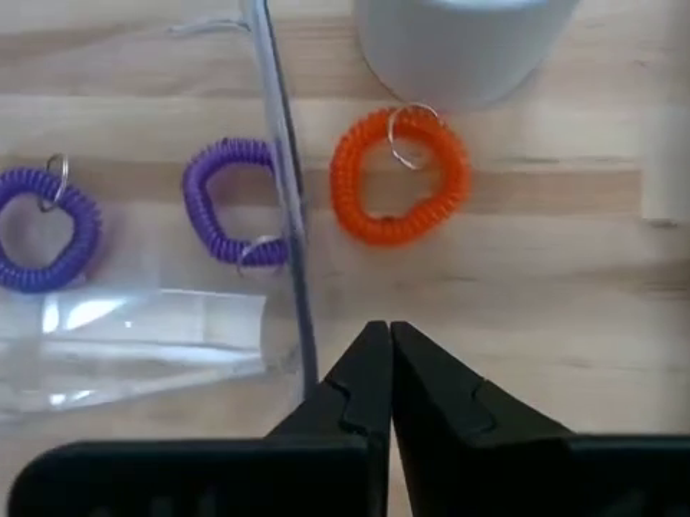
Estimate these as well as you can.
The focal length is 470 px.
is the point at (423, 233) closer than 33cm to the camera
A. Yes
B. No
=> A.
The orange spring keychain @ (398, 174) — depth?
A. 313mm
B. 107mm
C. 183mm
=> C.
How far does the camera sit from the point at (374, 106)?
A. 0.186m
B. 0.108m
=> A.
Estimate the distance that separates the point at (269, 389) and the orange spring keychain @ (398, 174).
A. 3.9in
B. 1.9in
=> A.
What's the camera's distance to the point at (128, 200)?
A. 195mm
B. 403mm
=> A.
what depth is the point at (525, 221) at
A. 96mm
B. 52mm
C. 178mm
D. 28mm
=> C.
